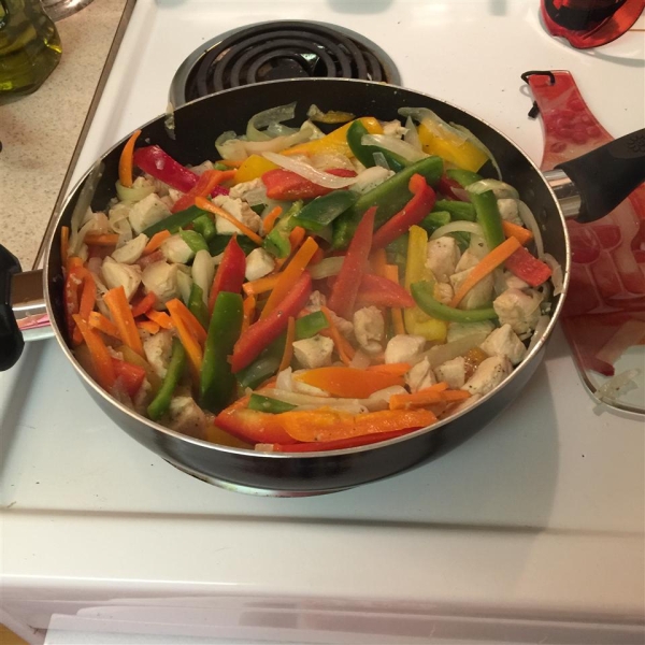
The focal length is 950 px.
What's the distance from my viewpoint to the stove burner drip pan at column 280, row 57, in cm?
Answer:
73.2 cm
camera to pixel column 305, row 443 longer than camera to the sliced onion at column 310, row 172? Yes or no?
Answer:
No
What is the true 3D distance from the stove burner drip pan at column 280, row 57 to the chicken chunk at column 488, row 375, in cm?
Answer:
33.0 cm
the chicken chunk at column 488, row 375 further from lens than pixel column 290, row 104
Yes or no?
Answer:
No
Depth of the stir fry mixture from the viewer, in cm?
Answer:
57.6 cm
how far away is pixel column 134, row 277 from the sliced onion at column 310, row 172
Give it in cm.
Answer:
13.3 cm
